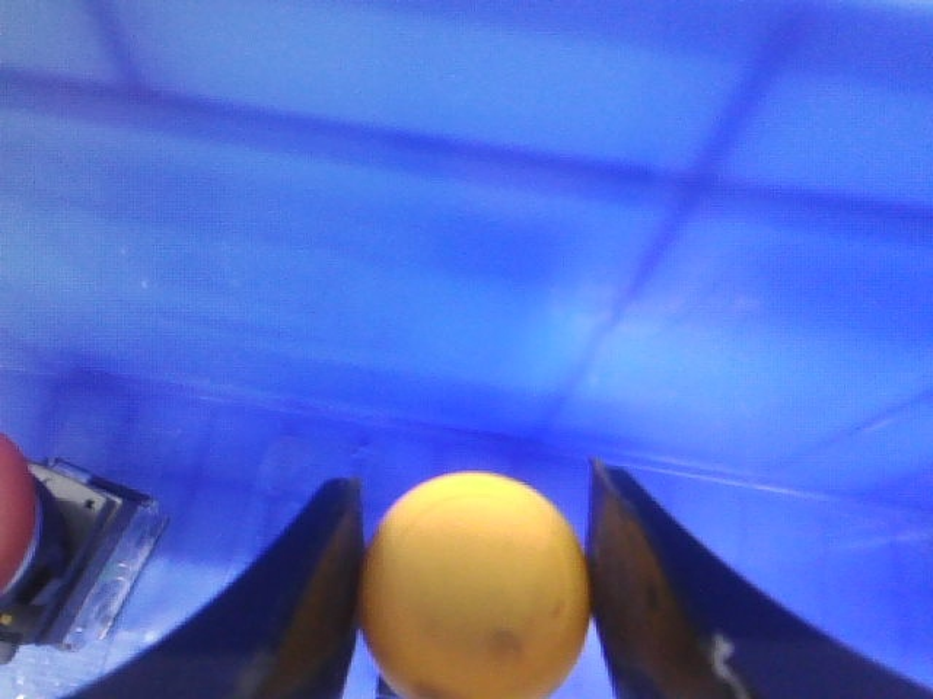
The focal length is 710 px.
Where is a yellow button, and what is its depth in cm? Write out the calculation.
Position in the image: (477, 584)
Opposite edges: (360, 585), (588, 585)
Size in the image = 588 − 360 = 228 px
Actual size ≈ 3.4 cm
Depth = focal length × actual size ÷ size in the image = 710 × 3.4 ÷ 228 = 10.6 cm
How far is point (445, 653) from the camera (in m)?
0.099
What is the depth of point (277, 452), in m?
0.183
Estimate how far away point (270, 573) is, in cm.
8.5
